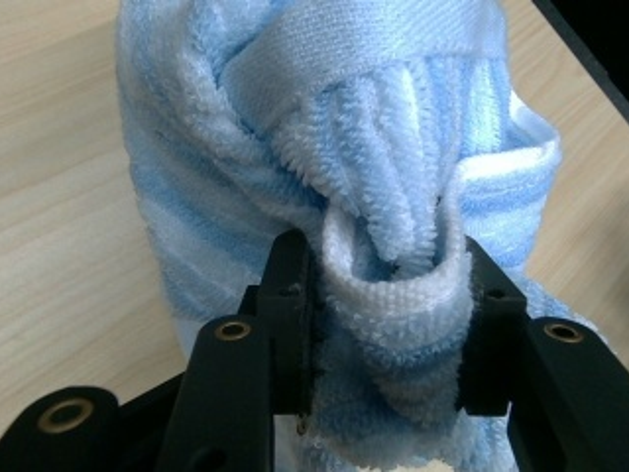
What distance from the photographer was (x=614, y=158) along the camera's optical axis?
339mm

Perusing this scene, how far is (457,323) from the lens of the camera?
0.246ft

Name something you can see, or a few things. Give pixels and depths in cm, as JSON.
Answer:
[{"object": "towel", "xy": [350, 148], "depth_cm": 8.1}]

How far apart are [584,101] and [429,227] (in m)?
0.357

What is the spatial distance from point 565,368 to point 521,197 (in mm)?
55

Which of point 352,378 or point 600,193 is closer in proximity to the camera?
point 352,378

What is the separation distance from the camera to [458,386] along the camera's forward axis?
0.079 m

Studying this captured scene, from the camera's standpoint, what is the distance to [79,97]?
9.08 inches

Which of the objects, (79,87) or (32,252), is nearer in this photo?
(32,252)

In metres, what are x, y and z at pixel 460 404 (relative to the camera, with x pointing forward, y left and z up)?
(0.080, -0.028, -0.032)

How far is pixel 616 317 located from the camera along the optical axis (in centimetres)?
29.5

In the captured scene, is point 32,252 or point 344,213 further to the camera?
point 32,252

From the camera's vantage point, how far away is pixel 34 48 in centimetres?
23.1

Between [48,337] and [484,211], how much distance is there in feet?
0.645

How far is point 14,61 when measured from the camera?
226mm

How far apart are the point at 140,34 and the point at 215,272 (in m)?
0.064

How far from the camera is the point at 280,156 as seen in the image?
0.295 ft

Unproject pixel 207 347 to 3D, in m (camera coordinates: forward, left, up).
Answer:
(0.068, 0.017, -0.017)
